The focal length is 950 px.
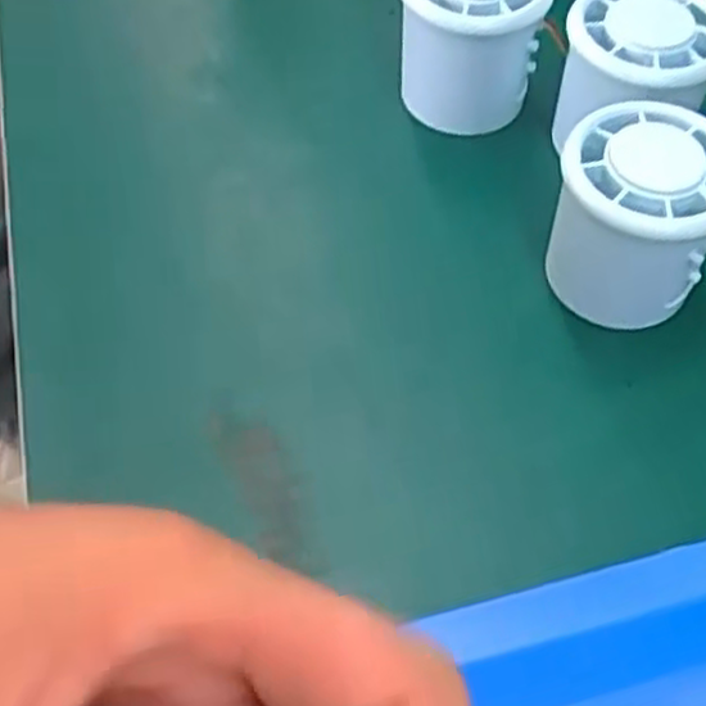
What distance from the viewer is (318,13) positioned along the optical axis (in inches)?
16.71

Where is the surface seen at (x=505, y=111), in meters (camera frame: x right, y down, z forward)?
(0.062, -0.098, 0.381)

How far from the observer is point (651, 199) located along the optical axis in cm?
28.9

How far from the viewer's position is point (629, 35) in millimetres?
335

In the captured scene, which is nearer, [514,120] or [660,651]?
[660,651]

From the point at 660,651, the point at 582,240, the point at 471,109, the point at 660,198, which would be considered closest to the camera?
the point at 660,651

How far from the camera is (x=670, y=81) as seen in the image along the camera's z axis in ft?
1.059

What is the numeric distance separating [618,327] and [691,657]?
0.124m

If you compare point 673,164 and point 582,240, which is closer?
point 673,164

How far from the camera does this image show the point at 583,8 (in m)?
0.347

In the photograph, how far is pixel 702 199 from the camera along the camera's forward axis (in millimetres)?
292

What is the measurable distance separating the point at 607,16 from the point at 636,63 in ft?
0.074

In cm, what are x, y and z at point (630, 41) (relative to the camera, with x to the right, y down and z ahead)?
(9.9, -11.1, 33.4)

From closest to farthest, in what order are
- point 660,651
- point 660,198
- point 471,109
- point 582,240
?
point 660,651 → point 660,198 → point 582,240 → point 471,109

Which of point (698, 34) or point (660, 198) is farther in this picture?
point (698, 34)

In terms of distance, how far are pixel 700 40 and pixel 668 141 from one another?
0.185 feet

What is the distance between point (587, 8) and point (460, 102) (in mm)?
59

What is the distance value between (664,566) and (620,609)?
0.65 inches

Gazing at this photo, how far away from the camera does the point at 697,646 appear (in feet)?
0.805

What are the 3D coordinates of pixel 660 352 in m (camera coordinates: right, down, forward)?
(0.106, 0.000, 0.326)

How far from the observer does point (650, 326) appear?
330 millimetres

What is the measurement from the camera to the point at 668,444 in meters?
0.312
